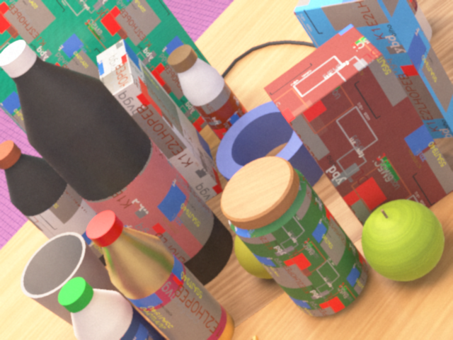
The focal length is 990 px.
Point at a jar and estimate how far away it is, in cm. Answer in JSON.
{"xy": [294, 236], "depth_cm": 82.7}
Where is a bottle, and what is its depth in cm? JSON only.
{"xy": [206, 91], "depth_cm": 106.8}
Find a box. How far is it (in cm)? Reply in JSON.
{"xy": [361, 126], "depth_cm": 84.8}
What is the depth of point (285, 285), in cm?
87.5
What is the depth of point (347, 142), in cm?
85.2
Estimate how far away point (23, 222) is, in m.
2.778
